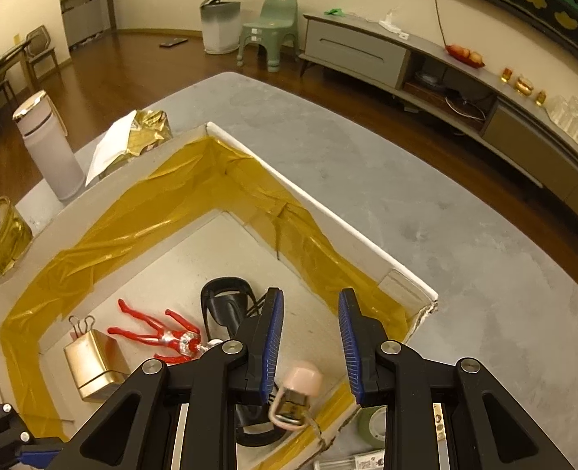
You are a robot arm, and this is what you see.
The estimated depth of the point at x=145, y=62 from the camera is 1.800m.
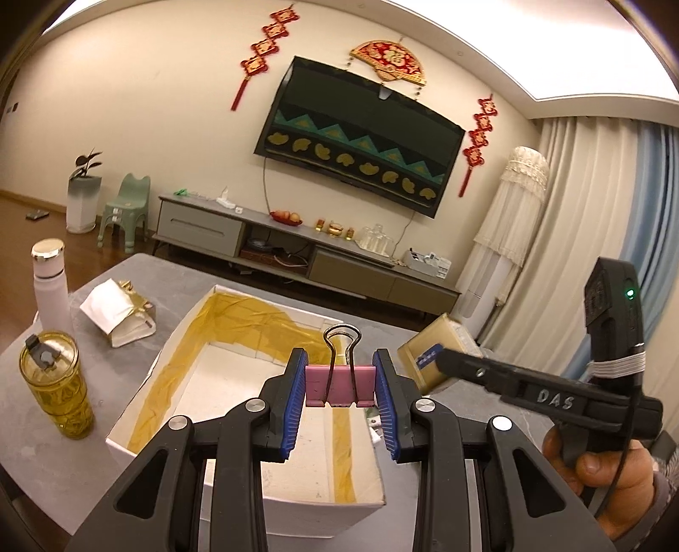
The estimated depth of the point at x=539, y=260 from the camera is 1.653m.
